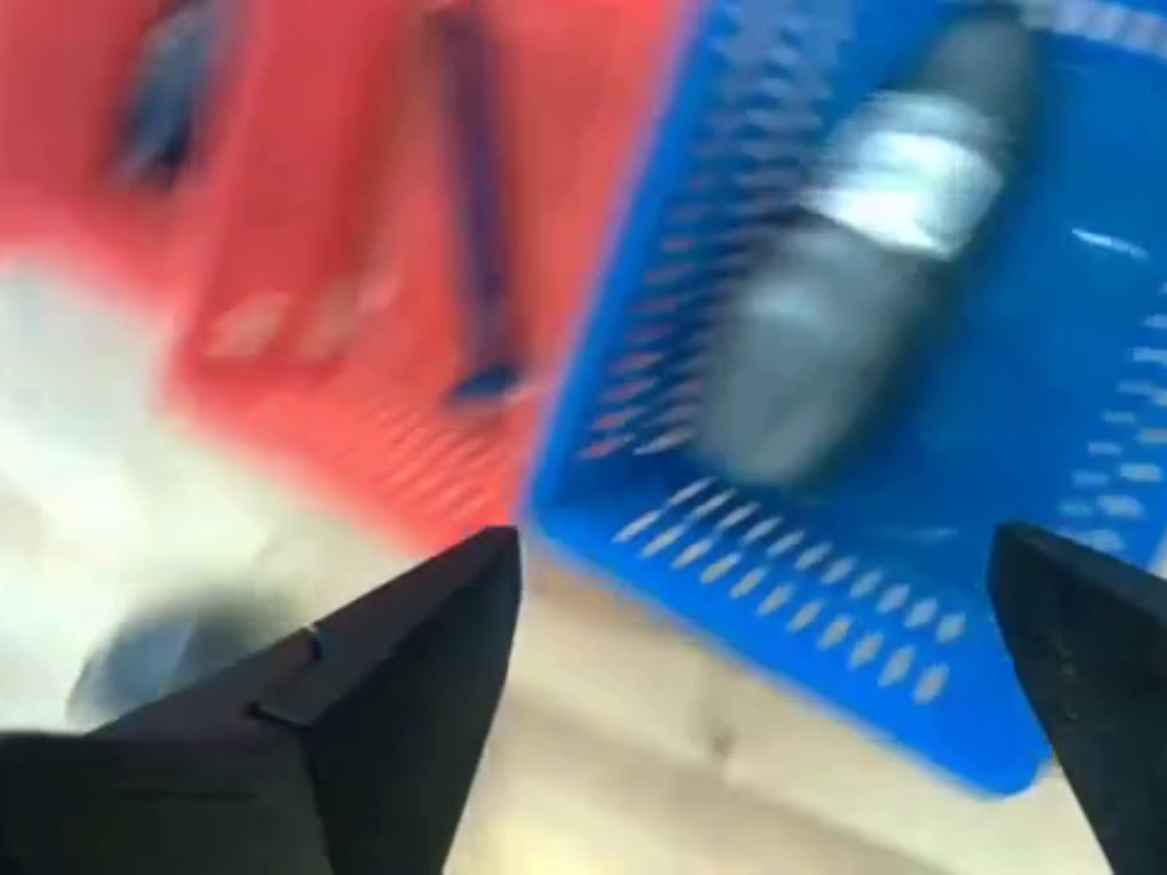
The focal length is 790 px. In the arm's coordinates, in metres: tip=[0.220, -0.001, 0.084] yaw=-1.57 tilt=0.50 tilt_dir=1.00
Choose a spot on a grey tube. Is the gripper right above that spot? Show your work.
Grey tube: pixel (874, 246)
Where the gripper would land: (907, 480)
Gap right in the picture ≈ -0.002 m
Gap up in the picture ≈ 0.052 m
Picture right, in the arm's axes = (cos(yaw), sin(yaw)) = (cos(-1.57), sin(-1.57)) = (0.001, -1.000)
Picture up, in the arm's axes = (-sin(yaw), cos(yaw)) = (1.000, 0.001)
Move = gap right * picture right + gap up * picture up = -0.002 * (0.001, -1.000) + 0.052 * (1.000, 0.001) = (0.052, 0.002) m
Target = tip + move = (0.220, -0.001) + (0.052, 0.002) = (0.272, 0.001) m
Length of the move = sqrt(0.052^2 + 0.002^2) = 0.052 m
Lined up (within 0.02 m)? 0.052 >= 0.02, so no
